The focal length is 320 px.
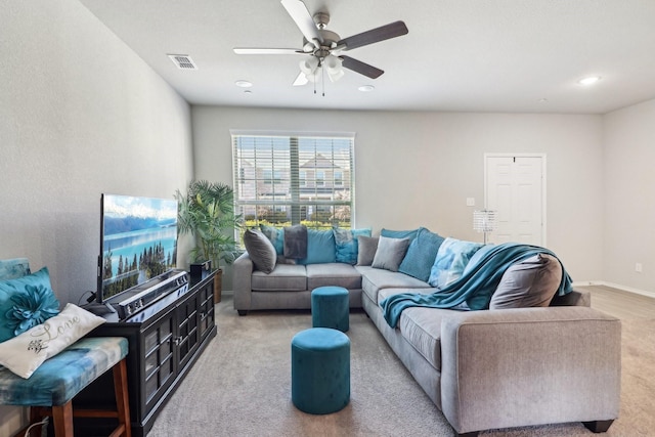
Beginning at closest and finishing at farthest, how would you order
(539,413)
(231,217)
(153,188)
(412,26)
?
(539,413), (412,26), (153,188), (231,217)

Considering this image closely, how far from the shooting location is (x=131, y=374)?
5.58 feet

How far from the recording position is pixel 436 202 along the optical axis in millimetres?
4910

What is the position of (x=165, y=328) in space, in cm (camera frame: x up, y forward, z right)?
(-72, 207, -106)

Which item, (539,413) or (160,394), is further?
(160,394)

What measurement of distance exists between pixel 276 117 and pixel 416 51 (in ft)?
7.56

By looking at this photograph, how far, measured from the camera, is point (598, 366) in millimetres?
1646

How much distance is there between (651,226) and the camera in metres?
4.39

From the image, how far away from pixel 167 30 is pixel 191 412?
2791 mm

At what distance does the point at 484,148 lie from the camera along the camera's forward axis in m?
4.94

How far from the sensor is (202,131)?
4.49 meters

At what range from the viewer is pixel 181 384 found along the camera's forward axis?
221 centimetres

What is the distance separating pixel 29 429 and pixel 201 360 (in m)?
1.20

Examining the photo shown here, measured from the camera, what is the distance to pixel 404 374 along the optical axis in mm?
2314

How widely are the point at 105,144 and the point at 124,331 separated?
1.55m

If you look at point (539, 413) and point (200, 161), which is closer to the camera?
point (539, 413)

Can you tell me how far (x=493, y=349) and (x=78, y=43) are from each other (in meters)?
3.21

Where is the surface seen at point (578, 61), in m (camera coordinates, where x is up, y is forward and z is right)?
(1.57, 3.16, 2.51)

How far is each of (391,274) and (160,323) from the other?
230 cm

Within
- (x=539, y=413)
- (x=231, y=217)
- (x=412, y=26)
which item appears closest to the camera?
(x=539, y=413)

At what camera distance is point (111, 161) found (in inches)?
99.3

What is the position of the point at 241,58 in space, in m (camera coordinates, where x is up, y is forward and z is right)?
(1.52, 3.01, -0.82)

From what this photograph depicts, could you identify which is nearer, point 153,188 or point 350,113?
point 153,188
